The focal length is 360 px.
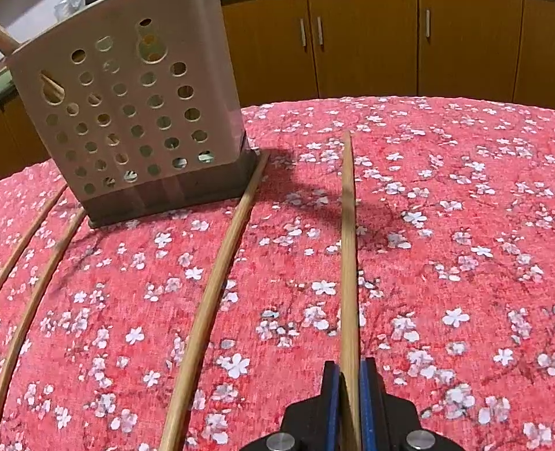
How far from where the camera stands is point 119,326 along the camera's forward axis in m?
0.16

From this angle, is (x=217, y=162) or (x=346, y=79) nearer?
(x=217, y=162)

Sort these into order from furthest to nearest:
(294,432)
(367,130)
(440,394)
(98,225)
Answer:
(367,130), (98,225), (440,394), (294,432)

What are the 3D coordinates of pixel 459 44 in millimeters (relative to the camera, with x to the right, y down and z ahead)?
(615, -696, 1072)

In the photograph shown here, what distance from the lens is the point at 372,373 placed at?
0.10 metres

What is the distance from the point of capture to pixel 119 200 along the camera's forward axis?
0.23 m

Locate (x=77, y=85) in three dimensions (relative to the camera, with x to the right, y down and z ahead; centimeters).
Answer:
(-11.7, -8.3, 17.0)

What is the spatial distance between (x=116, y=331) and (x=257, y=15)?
1231 millimetres

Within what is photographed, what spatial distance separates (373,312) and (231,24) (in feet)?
4.17

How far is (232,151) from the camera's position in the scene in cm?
20.8

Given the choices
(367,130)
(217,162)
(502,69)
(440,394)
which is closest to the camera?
(440,394)

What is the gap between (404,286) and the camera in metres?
0.14

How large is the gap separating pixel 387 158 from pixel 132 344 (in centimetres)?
18.7

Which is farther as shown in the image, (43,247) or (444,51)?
(444,51)

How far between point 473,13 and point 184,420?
4.580ft

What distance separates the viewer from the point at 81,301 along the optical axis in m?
0.18

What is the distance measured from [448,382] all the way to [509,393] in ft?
0.08

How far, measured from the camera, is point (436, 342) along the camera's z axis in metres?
0.12

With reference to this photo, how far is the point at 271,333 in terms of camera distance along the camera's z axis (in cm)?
14.1

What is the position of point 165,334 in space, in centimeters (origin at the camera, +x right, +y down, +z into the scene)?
(-5.3, 4.7, 15.3)

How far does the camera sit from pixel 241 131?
8.99 inches

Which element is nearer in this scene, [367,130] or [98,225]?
[98,225]

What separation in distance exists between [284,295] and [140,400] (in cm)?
7.9
